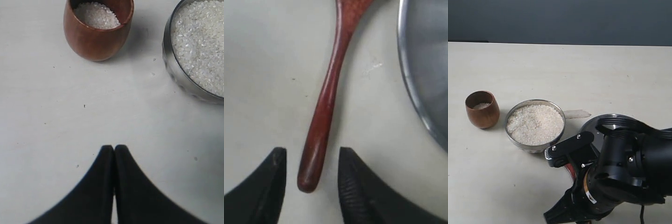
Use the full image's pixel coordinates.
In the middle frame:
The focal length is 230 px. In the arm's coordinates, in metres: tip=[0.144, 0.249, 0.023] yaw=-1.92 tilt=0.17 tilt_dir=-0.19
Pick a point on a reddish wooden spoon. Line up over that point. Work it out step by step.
Reddish wooden spoon: at (325, 105)
Spot straight below the gripper: (314, 146)
Offset right in the picture ~ 0.007 m
Offset up in the picture ~ 0.026 m
Picture right, in the arm's axes = (cos(yaw), sin(yaw)) = (cos(-1.92), sin(-1.92)) = (-0.342, -0.940)
Picture up, in the arm's axes = (-sin(yaw), cos(yaw)) = (0.940, -0.342)
Move = offset right * picture right + offset up * picture up = 0.007 * (-0.342, -0.940) + 0.026 * (0.940, -0.342) = (0.022, -0.015) m
Target = tip + move = (0.144, 0.249) + (0.022, -0.015) = (0.166, 0.234) m
Distance to move = sqrt(0.022**2 + (-0.015)**2) = 0.027 m
Lined up to begin with (within 0.02 m)? 0.027 >= 0.02, so no
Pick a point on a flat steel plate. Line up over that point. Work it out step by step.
Flat steel plate: at (439, 61)
Spot straight below the gripper: (314, 146)
Offset right in the picture ~ 0.075 m
Offset up in the picture ~ 0.053 m
Picture right, in the arm's axes = (cos(yaw), sin(yaw)) = (cos(-1.92), sin(-1.92)) = (-0.342, -0.940)
Picture up, in the arm's axes = (-sin(yaw), cos(yaw)) = (0.940, -0.342)
Move = offset right * picture right + offset up * picture up = 0.075 * (-0.342, -0.940) + 0.053 * (0.940, -0.342) = (0.024, -0.089) m
Target = tip + move = (0.144, 0.249) + (0.024, -0.089) = (0.168, 0.160) m
Distance to move = sqrt(0.024**2 + (-0.089)**2) = 0.092 m
Lined up to begin with (within 0.02 m)? 0.092 >= 0.02, so no
